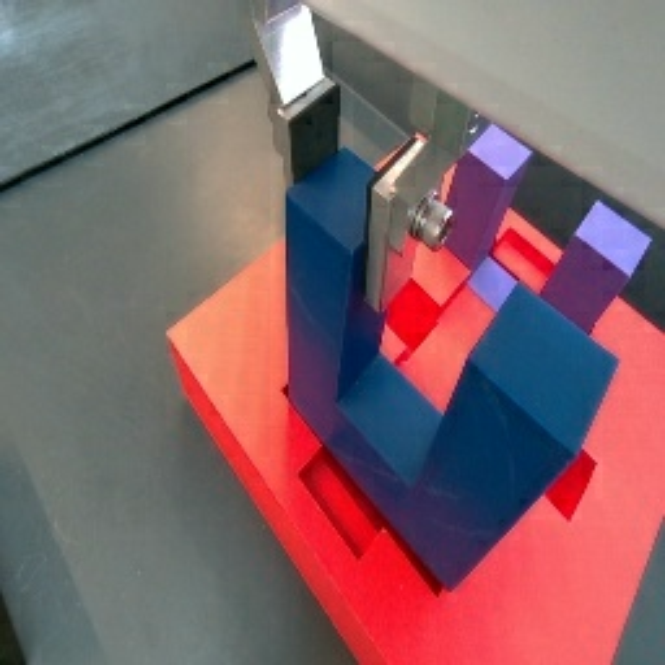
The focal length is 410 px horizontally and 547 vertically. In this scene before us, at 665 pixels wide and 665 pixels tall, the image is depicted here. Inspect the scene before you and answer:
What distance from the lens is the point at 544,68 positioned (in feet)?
0.20

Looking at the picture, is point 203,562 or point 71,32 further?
point 71,32

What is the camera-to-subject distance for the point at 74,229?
1.060ft

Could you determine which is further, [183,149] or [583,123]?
[183,149]

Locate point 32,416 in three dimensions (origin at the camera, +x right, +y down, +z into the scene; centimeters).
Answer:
(-18.4, 4.0, 25.2)

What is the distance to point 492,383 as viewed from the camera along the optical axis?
109 mm

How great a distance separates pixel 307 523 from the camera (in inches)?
7.29

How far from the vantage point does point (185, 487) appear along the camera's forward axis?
24.1 centimetres

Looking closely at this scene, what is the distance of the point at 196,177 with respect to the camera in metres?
0.36

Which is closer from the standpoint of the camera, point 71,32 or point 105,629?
point 105,629

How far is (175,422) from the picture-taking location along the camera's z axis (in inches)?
10.19

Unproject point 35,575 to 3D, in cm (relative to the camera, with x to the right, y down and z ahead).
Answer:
(-15.5, 9.7, 21.4)

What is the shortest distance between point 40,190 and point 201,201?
13.4cm

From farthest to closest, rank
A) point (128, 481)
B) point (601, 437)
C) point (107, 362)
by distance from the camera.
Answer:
point (107, 362) → point (128, 481) → point (601, 437)

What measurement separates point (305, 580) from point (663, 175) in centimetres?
21.3

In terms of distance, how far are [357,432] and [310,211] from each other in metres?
0.08

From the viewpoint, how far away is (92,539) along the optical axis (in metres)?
0.22

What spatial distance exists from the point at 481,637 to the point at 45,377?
0.912 feet

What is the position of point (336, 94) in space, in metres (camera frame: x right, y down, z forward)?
(0.004, -0.062, 0.140)

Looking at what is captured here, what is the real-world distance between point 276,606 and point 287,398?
85 mm

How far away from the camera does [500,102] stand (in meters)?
0.07

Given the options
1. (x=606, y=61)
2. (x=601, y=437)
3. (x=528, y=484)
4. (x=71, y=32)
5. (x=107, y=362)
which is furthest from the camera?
(x=71, y=32)

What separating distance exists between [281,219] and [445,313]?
0.16 meters
